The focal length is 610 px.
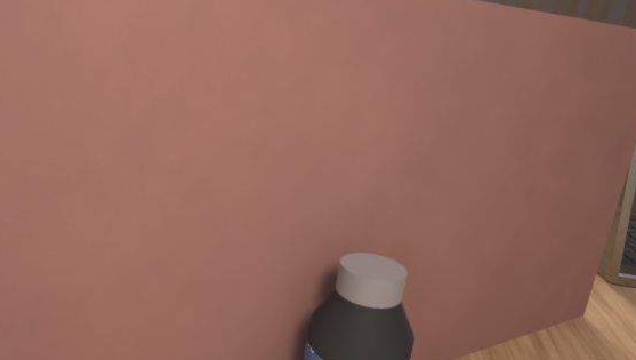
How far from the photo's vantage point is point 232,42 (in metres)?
0.24

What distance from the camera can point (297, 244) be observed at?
11.38 inches

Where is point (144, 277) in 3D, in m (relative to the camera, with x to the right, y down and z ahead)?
(-0.070, 0.039, 0.242)

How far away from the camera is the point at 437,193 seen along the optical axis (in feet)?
1.13

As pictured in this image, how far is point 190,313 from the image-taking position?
0.26 metres

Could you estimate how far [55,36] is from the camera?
0.19m

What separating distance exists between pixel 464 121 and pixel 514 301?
15.8 centimetres

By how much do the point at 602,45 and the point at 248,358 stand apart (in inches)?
11.50

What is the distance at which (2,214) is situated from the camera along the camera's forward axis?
0.20 m

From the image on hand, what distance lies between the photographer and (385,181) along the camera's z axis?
0.31m

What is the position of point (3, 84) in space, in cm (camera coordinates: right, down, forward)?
(-10.0, -3.1, 18.8)

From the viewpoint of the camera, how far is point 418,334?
374mm

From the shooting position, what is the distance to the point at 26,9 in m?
0.19

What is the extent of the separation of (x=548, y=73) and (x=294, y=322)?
21.1 cm

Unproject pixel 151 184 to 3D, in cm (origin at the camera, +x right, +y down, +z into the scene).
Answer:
(-6.4, 0.2, 23.2)
